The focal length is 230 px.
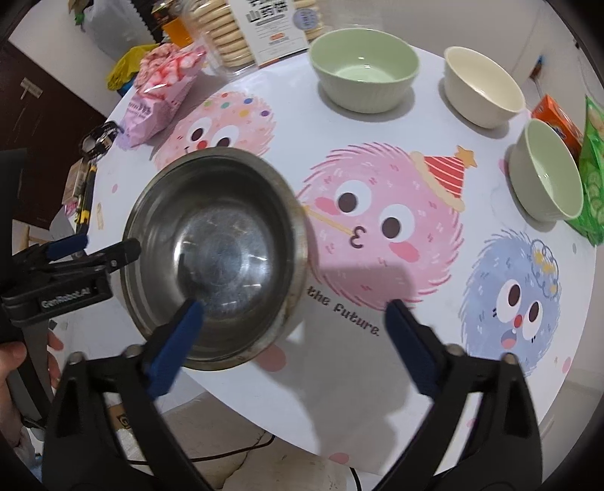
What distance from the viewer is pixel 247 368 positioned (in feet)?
0.622

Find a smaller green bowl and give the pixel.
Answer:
(547, 174)

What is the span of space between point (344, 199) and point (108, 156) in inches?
16.33

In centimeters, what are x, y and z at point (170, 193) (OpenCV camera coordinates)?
(-11.8, -4.3, 19.9)

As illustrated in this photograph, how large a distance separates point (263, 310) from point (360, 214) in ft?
0.381

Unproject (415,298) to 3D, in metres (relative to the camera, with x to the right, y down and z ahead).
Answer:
(0.105, 0.052, 0.173)

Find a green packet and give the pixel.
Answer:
(592, 177)

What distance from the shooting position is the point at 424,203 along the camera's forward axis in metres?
0.187

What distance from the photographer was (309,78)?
9.61 inches

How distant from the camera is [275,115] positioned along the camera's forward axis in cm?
24.0

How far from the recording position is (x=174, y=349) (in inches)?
3.13

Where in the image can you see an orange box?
(559,120)

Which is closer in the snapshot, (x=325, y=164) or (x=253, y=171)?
(x=253, y=171)

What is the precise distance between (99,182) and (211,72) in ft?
0.894

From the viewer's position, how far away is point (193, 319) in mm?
101

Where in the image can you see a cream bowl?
(483,87)

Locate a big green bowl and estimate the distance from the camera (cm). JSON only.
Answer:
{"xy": [363, 75], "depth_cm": 22.8}

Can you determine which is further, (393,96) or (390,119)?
(390,119)

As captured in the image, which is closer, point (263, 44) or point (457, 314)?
point (457, 314)

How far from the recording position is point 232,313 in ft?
0.655

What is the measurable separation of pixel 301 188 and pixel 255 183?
0.051m

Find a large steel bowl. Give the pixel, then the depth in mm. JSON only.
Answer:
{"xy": [222, 241], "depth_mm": 217}

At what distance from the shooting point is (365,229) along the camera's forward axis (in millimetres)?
194
